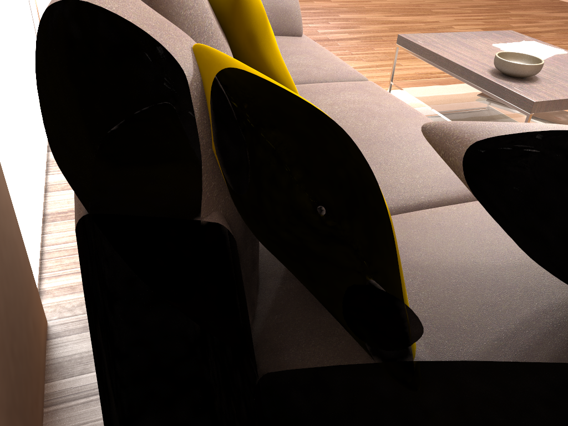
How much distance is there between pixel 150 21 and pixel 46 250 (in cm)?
131

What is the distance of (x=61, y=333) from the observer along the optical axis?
1.61m

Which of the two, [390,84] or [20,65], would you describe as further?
[390,84]

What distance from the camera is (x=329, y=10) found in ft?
20.0

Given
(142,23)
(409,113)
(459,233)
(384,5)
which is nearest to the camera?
(142,23)

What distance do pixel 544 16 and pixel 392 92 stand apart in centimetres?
426

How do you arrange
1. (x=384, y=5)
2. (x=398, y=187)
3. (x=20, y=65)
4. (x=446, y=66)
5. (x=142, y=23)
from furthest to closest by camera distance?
(x=384, y=5) > (x=446, y=66) > (x=20, y=65) > (x=398, y=187) > (x=142, y=23)

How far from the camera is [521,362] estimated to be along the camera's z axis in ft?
4.03

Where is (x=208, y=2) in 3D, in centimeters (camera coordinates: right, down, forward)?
(-24, -66, 155)

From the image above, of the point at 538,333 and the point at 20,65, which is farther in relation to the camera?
the point at 20,65

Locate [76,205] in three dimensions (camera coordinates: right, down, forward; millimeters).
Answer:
(-384, -14, 911)

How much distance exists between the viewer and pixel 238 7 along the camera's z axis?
1.56 meters

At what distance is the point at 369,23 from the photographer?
565 cm

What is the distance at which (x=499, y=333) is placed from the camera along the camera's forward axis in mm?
920

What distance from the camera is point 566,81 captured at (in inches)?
92.1

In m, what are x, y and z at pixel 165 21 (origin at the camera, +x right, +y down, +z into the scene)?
(-0.25, -0.40, 1.04)

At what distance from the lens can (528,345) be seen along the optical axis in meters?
0.90

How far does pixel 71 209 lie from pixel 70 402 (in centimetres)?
103

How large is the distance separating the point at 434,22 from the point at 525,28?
110 centimetres

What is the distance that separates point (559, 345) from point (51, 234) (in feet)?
6.11

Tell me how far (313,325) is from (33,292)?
979 mm

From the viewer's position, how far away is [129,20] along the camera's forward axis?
874 millimetres

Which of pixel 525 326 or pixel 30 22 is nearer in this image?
pixel 525 326
